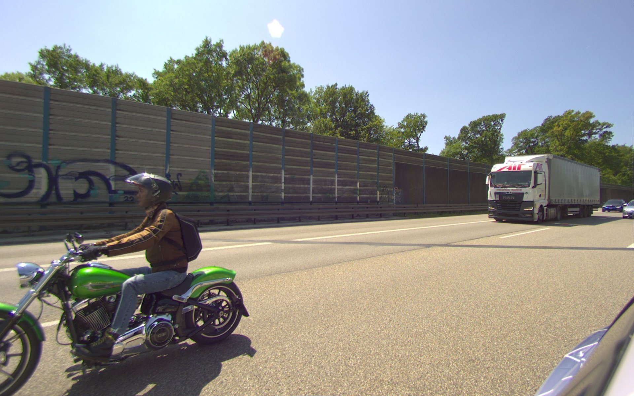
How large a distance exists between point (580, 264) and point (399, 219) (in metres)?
12.8

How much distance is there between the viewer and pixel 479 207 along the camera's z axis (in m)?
29.8

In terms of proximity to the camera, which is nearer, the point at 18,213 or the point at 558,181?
the point at 18,213

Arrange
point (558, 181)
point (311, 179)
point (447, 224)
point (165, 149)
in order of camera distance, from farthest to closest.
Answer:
point (558, 181) → point (311, 179) → point (447, 224) → point (165, 149)

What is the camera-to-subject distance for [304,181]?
1869 centimetres

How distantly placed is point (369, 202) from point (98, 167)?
15434 mm

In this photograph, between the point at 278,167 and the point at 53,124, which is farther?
the point at 278,167

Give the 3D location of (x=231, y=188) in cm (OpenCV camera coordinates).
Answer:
(-393, -28, 1583)

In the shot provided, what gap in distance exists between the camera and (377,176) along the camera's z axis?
2285cm

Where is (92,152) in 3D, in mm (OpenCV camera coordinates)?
(-8246, -1520, 12291)

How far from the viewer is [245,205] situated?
16306mm

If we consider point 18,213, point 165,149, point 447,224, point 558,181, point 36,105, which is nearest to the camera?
point 18,213

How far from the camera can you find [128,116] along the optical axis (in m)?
13.1

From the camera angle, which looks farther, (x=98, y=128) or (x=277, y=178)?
(x=277, y=178)

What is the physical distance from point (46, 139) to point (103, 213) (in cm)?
306

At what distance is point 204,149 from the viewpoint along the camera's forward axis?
15076mm

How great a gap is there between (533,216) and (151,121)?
1992cm

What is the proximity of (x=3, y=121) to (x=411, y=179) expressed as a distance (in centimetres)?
2305

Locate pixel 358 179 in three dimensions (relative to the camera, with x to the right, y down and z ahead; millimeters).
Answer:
(3034, -942, 21623)

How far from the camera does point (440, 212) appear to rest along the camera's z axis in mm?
26533

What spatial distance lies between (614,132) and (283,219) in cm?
9489

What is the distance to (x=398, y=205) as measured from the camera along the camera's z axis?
22288 millimetres

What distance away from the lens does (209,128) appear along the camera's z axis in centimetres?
1520
